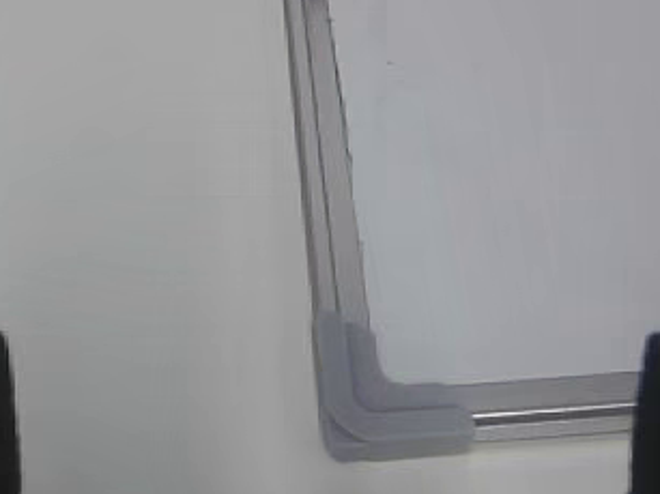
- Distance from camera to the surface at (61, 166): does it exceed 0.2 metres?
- Yes
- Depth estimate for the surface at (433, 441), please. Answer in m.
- Around 0.357 metres
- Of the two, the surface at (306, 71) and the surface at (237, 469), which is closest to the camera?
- The surface at (237, 469)
